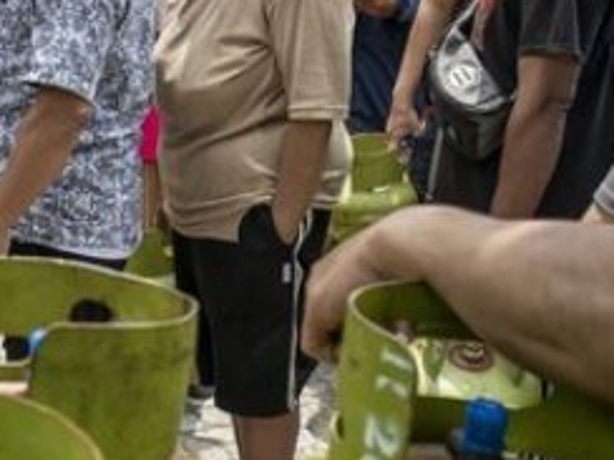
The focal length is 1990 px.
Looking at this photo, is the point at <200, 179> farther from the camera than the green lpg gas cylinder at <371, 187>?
nope
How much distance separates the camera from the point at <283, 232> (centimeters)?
354
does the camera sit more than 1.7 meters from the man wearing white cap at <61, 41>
yep
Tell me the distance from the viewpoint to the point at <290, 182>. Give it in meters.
3.52
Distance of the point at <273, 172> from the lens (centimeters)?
356
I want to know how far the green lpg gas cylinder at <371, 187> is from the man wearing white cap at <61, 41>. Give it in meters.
1.27
